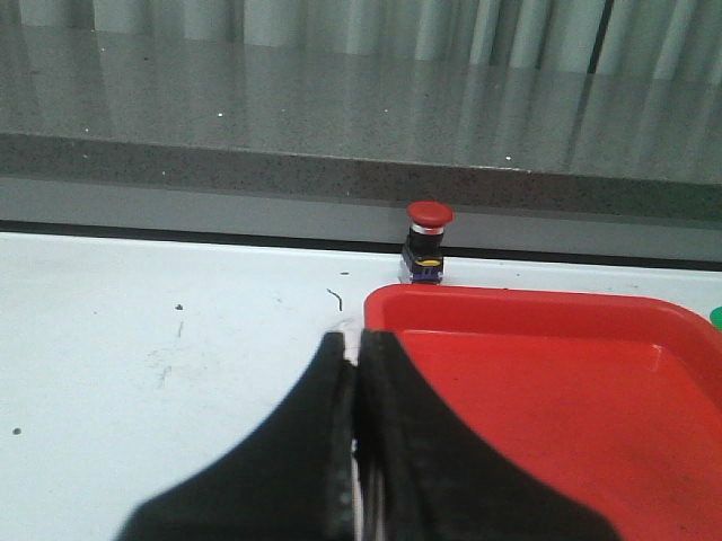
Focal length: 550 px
Query: How much more remote from the camera is the point at x=565, y=55 than the point at x=386, y=365? Roughly is fine. Write numbers in words.
Result: nine hundred seven millimetres
Query: Given the point at x=328, y=198 and the point at x=187, y=407, return the one farther from the camera.
Result: the point at x=328, y=198
Query: Estimate, in the real 3D scene, the distance from the point at x=565, y=55 to the point at x=281, y=285. Roughly is fine. Write numbers in words.
Result: seven hundred eighty-five millimetres
